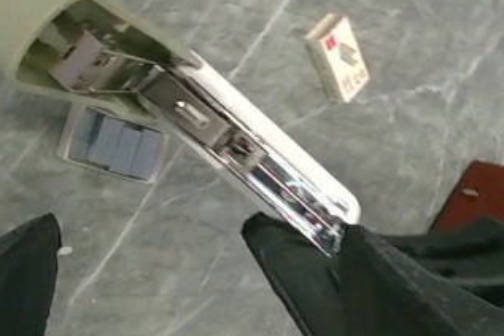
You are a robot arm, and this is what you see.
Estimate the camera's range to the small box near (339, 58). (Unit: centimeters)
The camera is 42 cm from the small box near (339, 58).
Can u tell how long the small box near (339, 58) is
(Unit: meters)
0.06 m.
